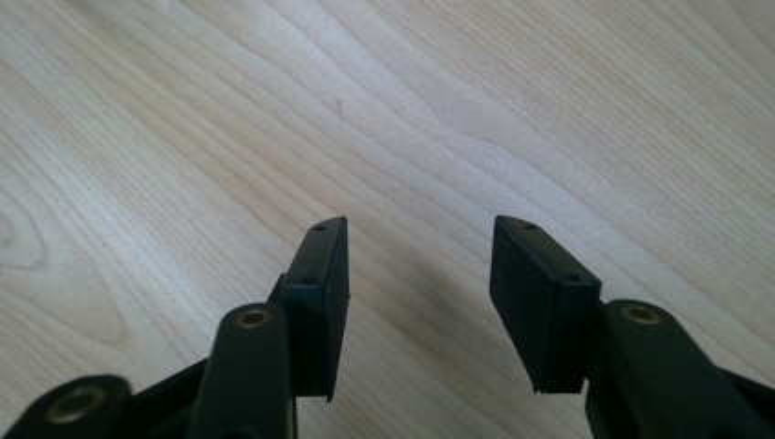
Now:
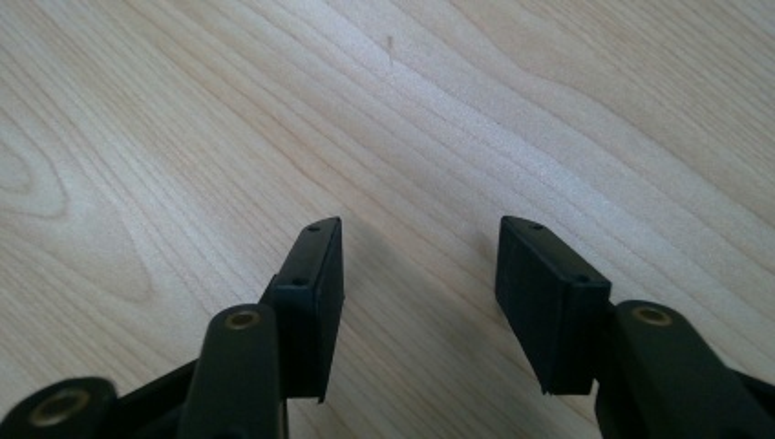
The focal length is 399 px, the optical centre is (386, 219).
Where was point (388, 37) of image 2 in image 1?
[338, 101]
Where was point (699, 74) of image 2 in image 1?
[602, 132]
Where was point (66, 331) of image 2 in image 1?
[44, 373]
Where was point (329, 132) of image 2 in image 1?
[287, 187]
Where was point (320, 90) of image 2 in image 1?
[278, 149]
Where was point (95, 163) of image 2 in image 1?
[73, 217]
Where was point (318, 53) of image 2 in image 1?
[277, 116]
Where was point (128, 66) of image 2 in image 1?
[104, 129]
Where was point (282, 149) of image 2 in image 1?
[244, 202]
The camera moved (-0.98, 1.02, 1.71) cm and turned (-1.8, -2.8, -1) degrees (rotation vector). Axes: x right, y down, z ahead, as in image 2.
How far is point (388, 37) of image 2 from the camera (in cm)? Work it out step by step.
Match in image 1: (338, 101)
Lens distortion: small
With the camera's turn undone = (338, 101) rotated by (1.8, 2.8, 1) degrees = (359, 87)
Disparity in y = 87 − 37 = 50 px
Pixels from centre = 87 − 219 = -132 px
Depth = (focal length × move down − pixels from centre × move ahead) ÷ disparity = (399 × 1.02 − (-132) × 1.71) ÷ 50 = (406.98 − (-225.72)) ÷ 50 = 632.7 ÷ 50 = 12.7 cm
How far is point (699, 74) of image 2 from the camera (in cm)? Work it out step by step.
Match in image 1: (602, 132)
Lens distortion: small
With the camera's turn undone = (602, 132) rotated by (1.8, 2.8, 1) degrees = (631, 120)
Disparity in x = 631 − 699 = -68 px
Pixels from centre = 631 − 386 = 245 px
Depth = (focal length × move right − pixels from centre × move ahead) ÷ disparity = (399 × (-0.98) − 245 × 1.71) ÷ (-68) = (-391.02 − 418.95) ÷ (-68) = -809.97 ÷ (-68) = 11.9 cm
